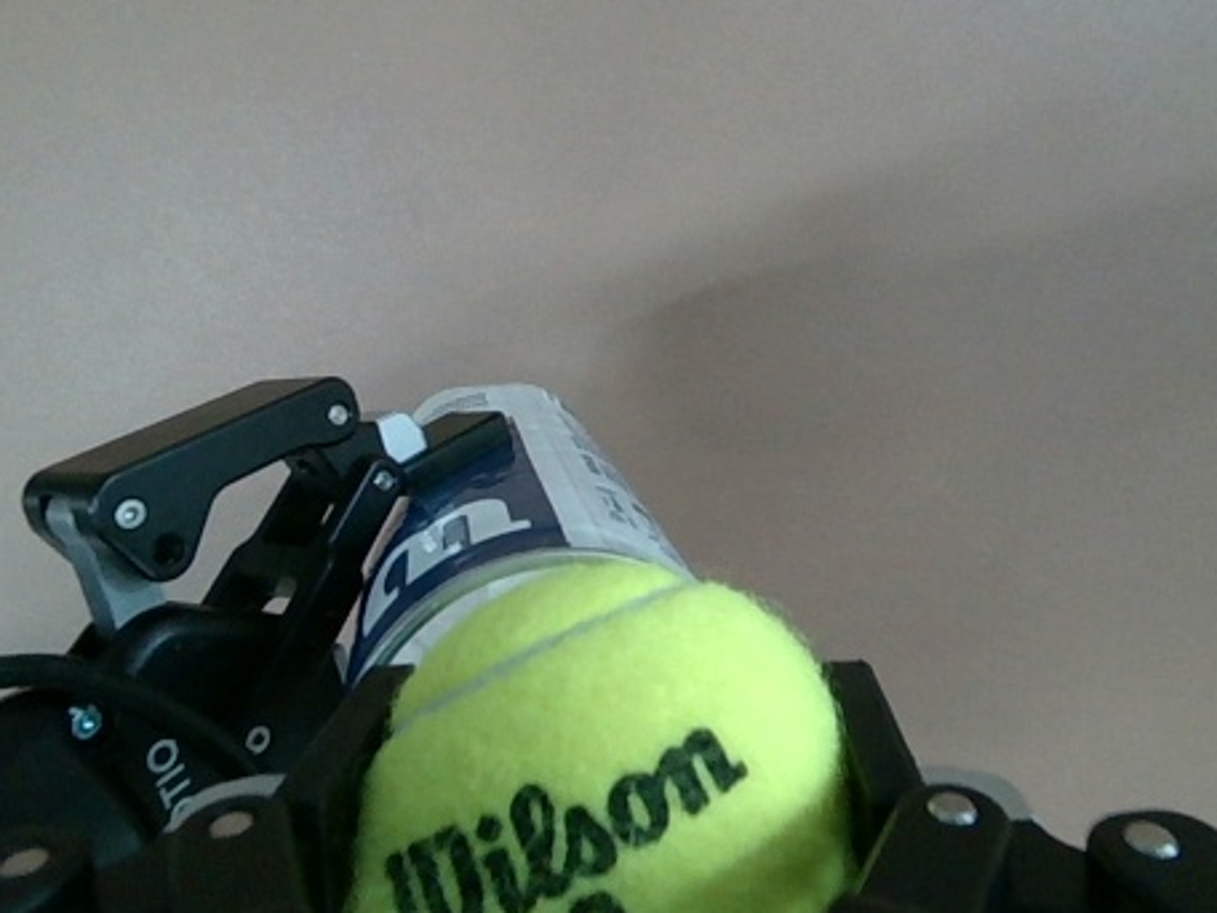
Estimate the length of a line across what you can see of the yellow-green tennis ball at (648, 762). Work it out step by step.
Real span ~ 5.5 cm
Edge pixels: (374, 762), (839, 762)
Span in the image = 839 - 374 = 465 px
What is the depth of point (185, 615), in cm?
19.3
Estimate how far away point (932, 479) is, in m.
0.42
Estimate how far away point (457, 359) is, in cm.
44.0
